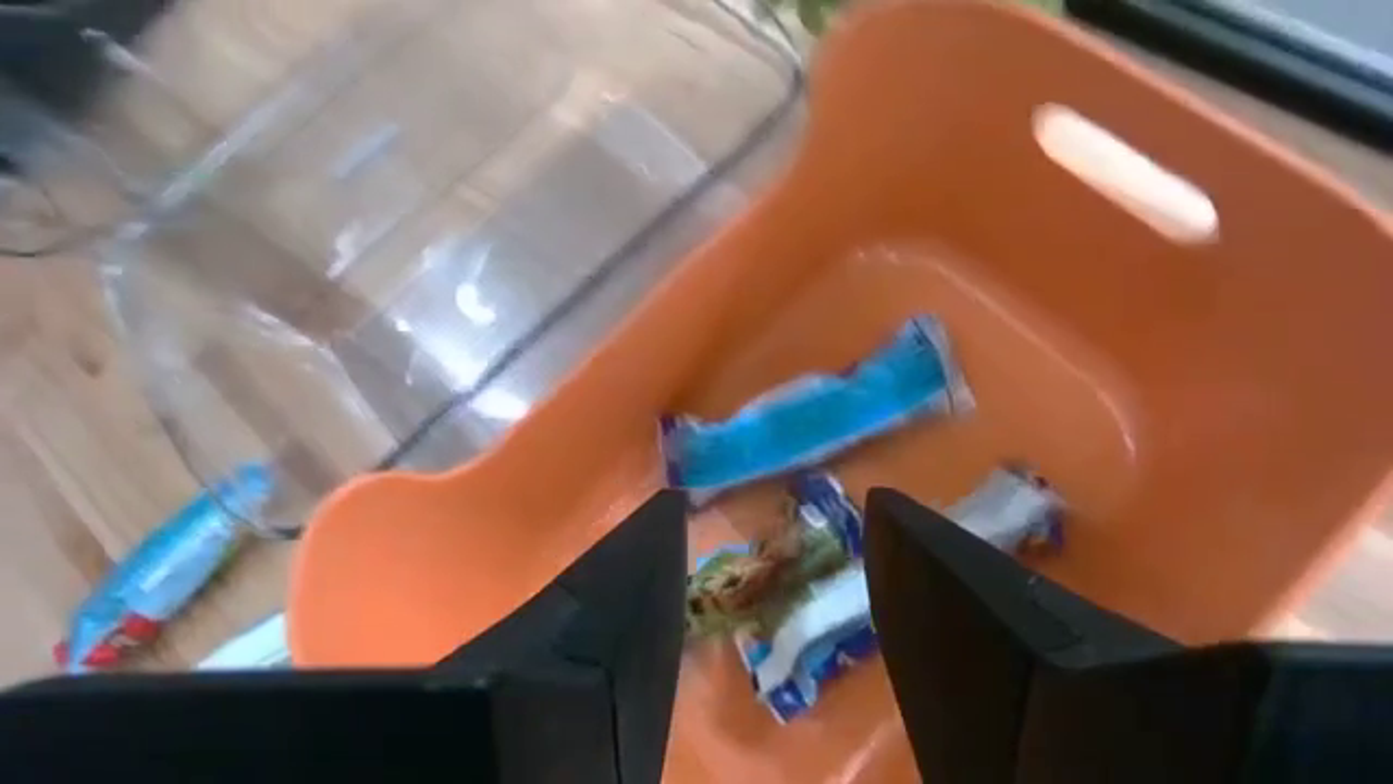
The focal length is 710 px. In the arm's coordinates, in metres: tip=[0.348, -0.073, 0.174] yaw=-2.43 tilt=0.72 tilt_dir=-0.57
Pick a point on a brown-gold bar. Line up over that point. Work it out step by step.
Brown-gold bar: pixel (767, 586)
Going straight down, the gripper lands at: (839, 584)
Gap right in the picture ~ -0.027 m
Gap up in the picture ~ -0.001 m
Picture right, in the arm's axes = (cos(yaw), sin(yaw)) = (cos(-2.43), sin(-2.43)) = (-0.757, -0.653)
Picture up, in the arm's axes = (-sin(yaw), cos(yaw)) = (0.653, -0.757)
Move = gap right * picture right + gap up * picture up = -0.027 * (-0.757, -0.653) + (-0.001) * (0.653, -0.757) = (0.020, 0.018) m
New position = tip + move = (0.348, -0.073) + (0.020, 0.018) = (0.368, -0.055) m
Distance to move = sqrt(0.020**2 + 0.018**2) = 0.027 m
Already lined up (within 0.02 m)? 0.027 >= 0.02, so no
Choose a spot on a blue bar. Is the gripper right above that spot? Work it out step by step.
Blue bar: pixel (817, 414)
Going straight down, the gripper lands at: (839, 584)
Gap right in the picture ~ -0.005 m
Gap up in the picture ~ 0.065 m
Picture right, in the arm's axes = (cos(yaw), sin(yaw)) = (cos(-2.43), sin(-2.43)) = (-0.757, -0.653)
Picture up, in the arm's axes = (-sin(yaw), cos(yaw)) = (0.653, -0.757)
Move = gap right * picture right + gap up * picture up = -0.005 * (-0.757, -0.653) + 0.065 * (0.653, -0.757) = (0.046, -0.046) m
New position = tip + move = (0.348, -0.073) + (0.046, -0.046) = (0.394, -0.119) m
Distance to move = sqrt(0.046**2 + (-0.046)**2) = 0.065 m
Lined up (within 0.02 m)? 0.065 >= 0.02, so no
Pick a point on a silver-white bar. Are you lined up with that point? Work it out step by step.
Silver-white bar: pixel (1004, 512)
Going straight down, the gripper lands at: (839, 584)
Gap right in the picture ~ 0.063 m
Gap up in the picture ~ 0.025 m
Picture right, in the arm's axes = (cos(yaw), sin(yaw)) = (cos(-2.43), sin(-2.43)) = (-0.757, -0.653)
Picture up, in the arm's axes = (-sin(yaw), cos(yaw)) = (0.653, -0.757)
Move = gap right * picture right + gap up * picture up = 0.063 * (-0.757, -0.653) + 0.025 * (0.653, -0.757) = (-0.031, -0.060) m
New position = tip + move = (0.348, -0.073) + (-0.031, -0.060) = (0.317, -0.133) m
Distance to move = sqrt((-0.031)**2 + (-0.060)**2) = 0.068 m
Lined up (within 0.02 m)? 0.068 >= 0.02, so no
